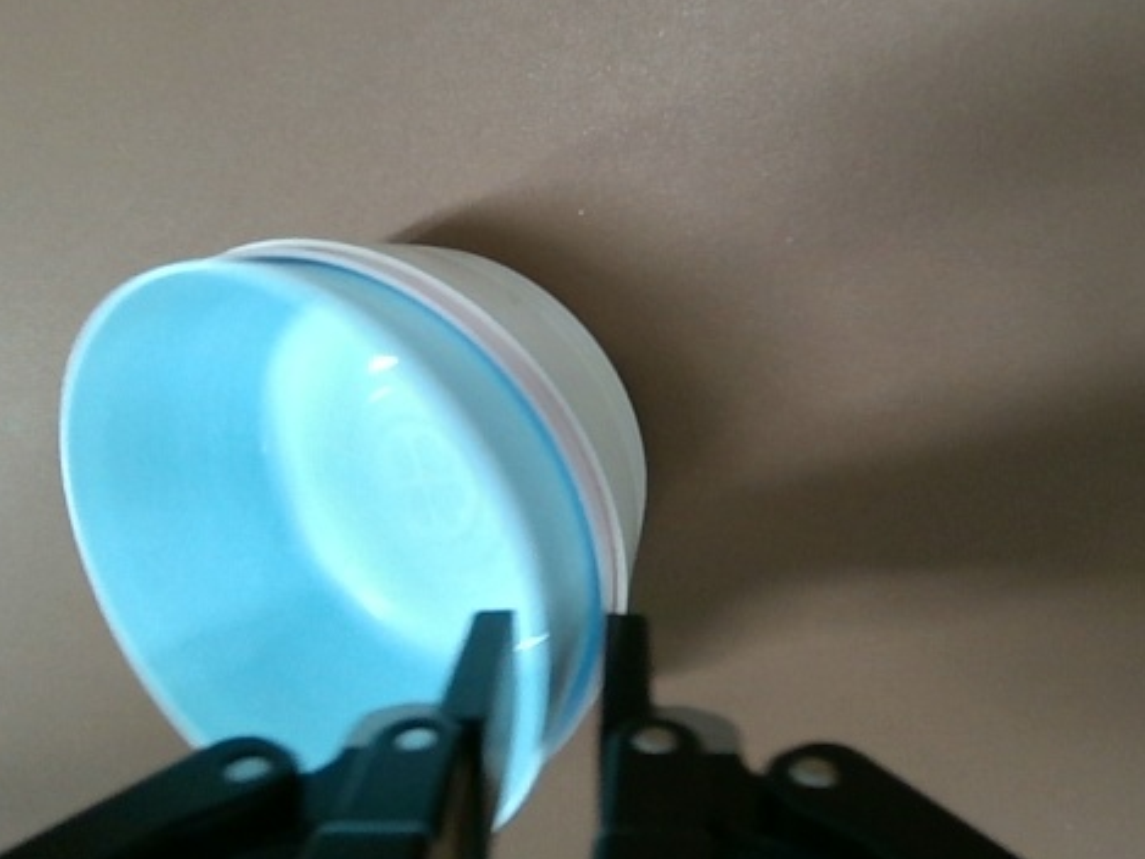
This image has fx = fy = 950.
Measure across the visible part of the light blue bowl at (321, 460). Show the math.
Actual size ~ 11.4 cm
Edges: (62, 429), (625, 574)
Size in pixels = sqrt((625 - 62)**2 + (574 - 429)**2) = 581 px
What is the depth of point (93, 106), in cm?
24.3
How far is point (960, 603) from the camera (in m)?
0.197
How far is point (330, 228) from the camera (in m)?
0.227
